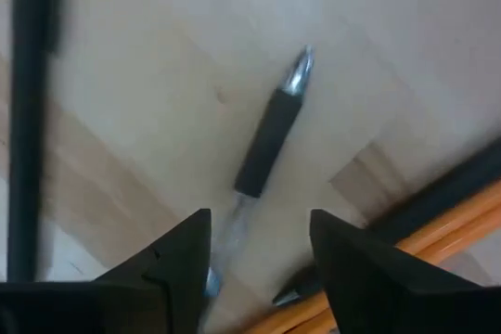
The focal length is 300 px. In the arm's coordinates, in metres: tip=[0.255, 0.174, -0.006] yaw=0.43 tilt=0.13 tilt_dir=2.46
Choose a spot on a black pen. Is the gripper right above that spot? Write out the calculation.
Black pen: at (265, 152)
Spot straight below the gripper: (261, 211)
Gap right in the picture ≈ 0.001 m
Gap up in the picture ≈ 0.024 m
Picture right, in the arm's axes = (cos(yaw), sin(yaw)) = (cos(0.43), sin(0.43)) = (0.909, 0.417)
Picture up, in the arm's axes = (-sin(yaw), cos(yaw)) = (-0.417, 0.909)
Move = gap right · picture right + gap up · picture up = 0.001 · (0.909, 0.417) + 0.024 · (-0.417, 0.909) = (-0.009, 0.022) m
Target = tip + move = (0.255, 0.174) + (-0.009, 0.022) = (0.246, 0.196) m
Distance to move = √((-0.009)² + 0.022²) = 0.024 m
Lined up (within 0.02 m)? 0.024 ≥ 0.02, so no
